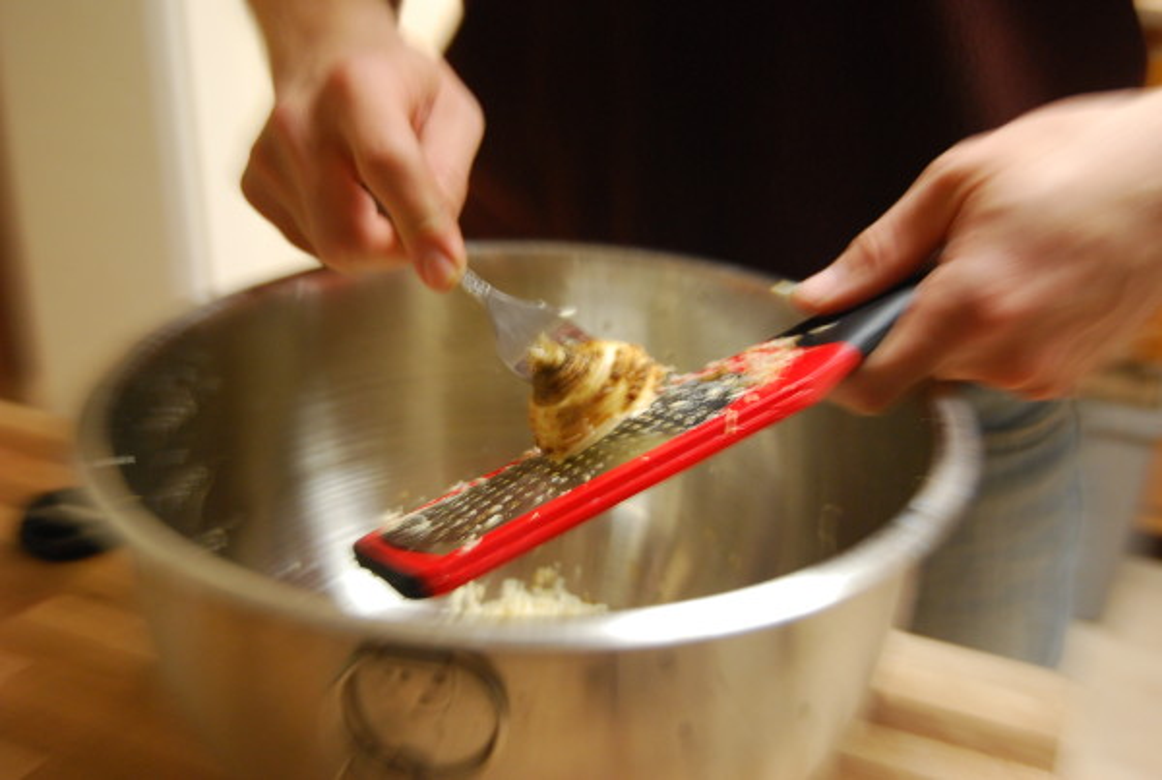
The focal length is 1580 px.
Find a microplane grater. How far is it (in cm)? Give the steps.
Location: (622, 455)
Edge pixels: (382, 575), (913, 289)
Apparent size = √((913 - 382)² + (575 - 289)²) = 603 px
Actual size ≈ 21.0 cm
Distance from the camera = focal length × actual size / apparent size = 1580 × 21.0 / 603 = 55.0 cm
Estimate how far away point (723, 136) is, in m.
0.746
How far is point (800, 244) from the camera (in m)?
0.747
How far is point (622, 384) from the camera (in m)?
0.599
